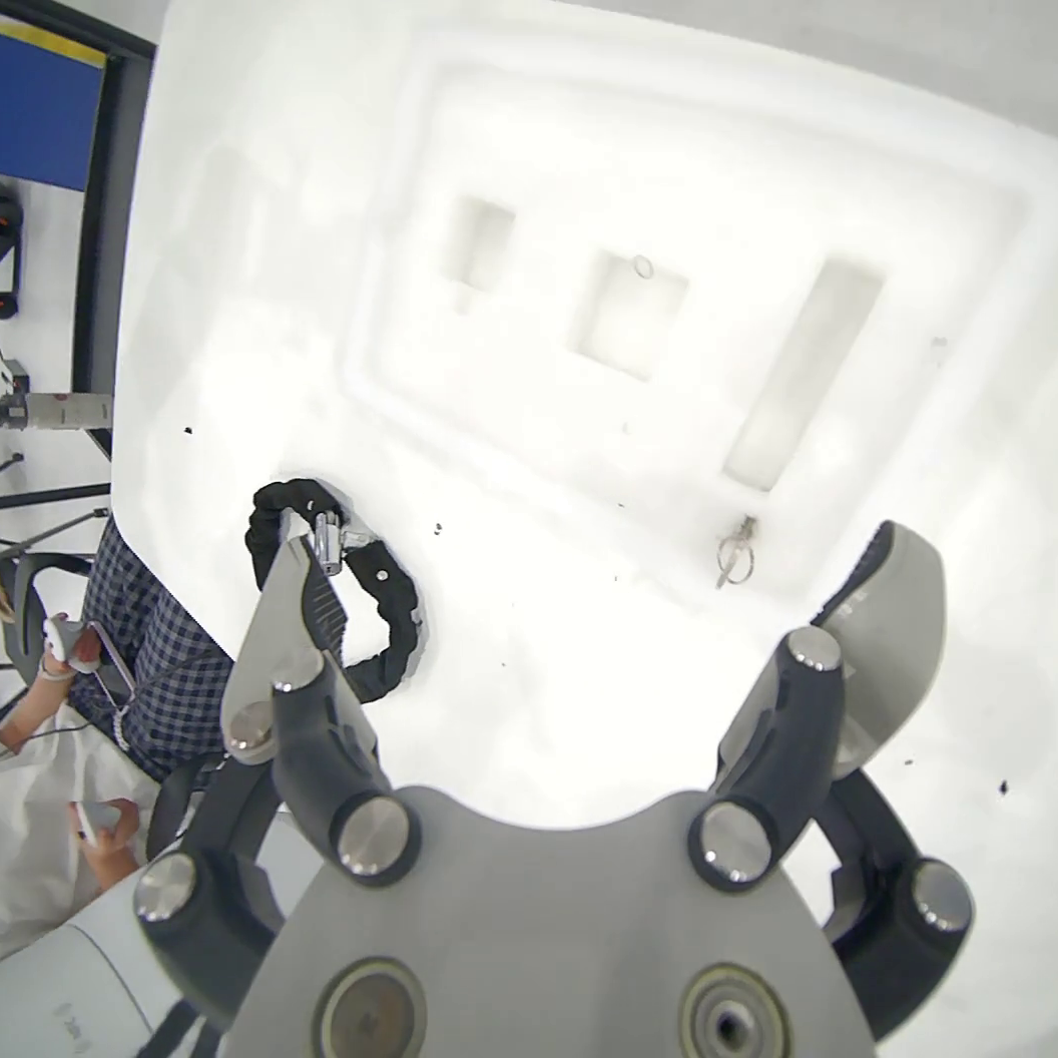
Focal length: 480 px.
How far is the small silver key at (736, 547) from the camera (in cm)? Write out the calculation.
Real span: about 2.8 cm
Endpoints: (734, 584), (738, 523)
Span in the image = sqrt((738 - 734)^2 + (584 - 523)^2) = 61 px
Depth = focal length * real span / span in the image = 480 * 2.8 / 61 = 22.0 cm
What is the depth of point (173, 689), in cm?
69.6
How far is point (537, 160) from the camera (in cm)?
22.3
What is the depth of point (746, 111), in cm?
17.9
